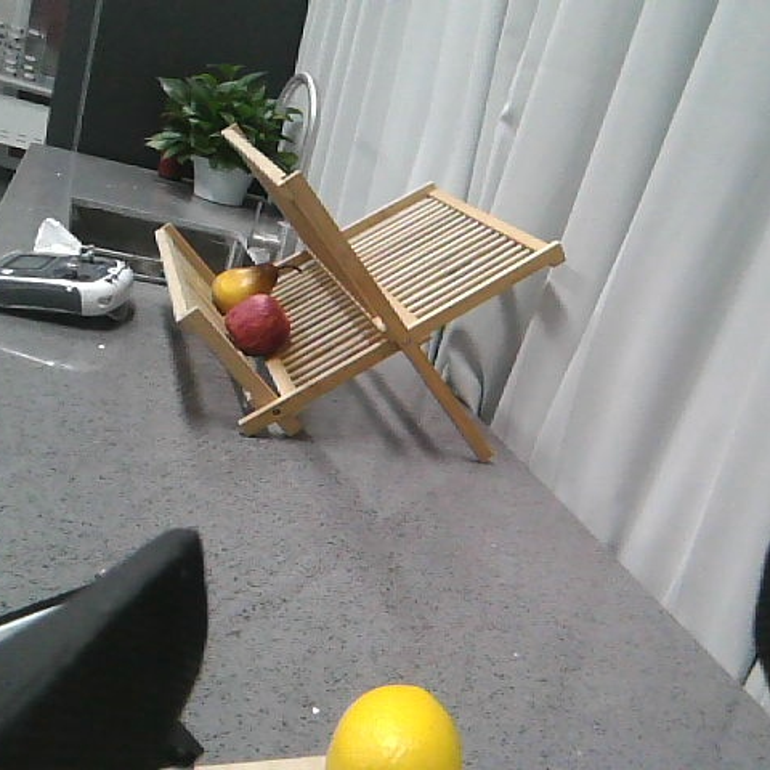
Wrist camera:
The lemon is the target. How far do I shift sideways and vertically to align, in centimeters? Use a full sentence. The horizontal and vertical correction to target the lemon is 4.4 cm left and 21.8 cm down.
Robot self-check: advance 10 cm in gripper direction; still short of the lemon? yes
